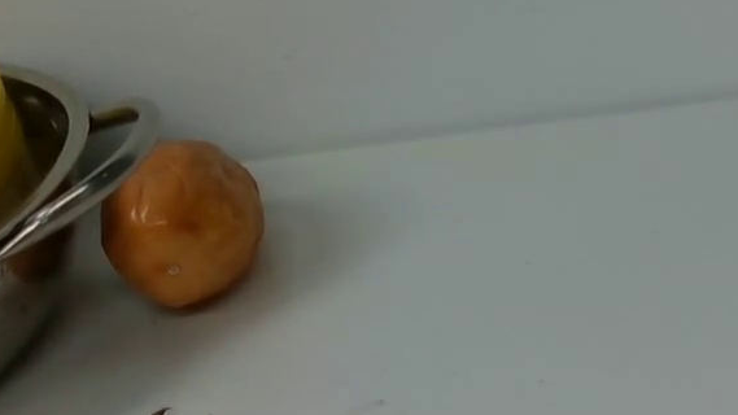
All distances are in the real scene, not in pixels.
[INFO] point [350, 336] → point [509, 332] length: 6.3 centimetres
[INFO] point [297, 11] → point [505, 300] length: 20.0 centimetres
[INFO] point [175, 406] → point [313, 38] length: 21.7 centimetres
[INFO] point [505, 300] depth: 46.4 centimetres
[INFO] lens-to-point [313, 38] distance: 59.4 centimetres
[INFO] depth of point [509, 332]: 44.4 centimetres
